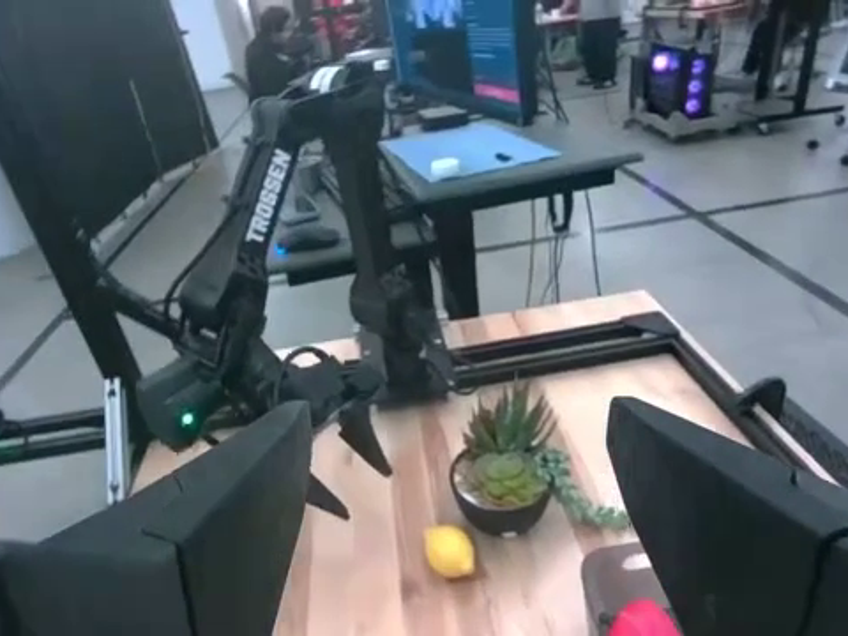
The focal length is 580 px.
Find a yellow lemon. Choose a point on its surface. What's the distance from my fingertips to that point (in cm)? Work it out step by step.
Where the fingertips would meet: at (462, 420), depth ≈ 10.9 cm
Yellow lemon: at (449, 550), depth ≈ 52.3 cm
Ahead = object depth - fingertip depth = 52.3 - 10.9 = 41.4 cm
Right of the fingertips ≈ 2.9 cm
Down from the fingertips ≈ 19.0 cm
Total distance = √(ahead² + right² + down²) = √(41.4² + 2.9² + 19.0²) = 45.6 cm
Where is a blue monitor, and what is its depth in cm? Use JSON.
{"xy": [465, 41], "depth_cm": 103.2}
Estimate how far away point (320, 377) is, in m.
0.534
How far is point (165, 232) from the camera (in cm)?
418.4
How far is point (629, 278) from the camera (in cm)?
278.8
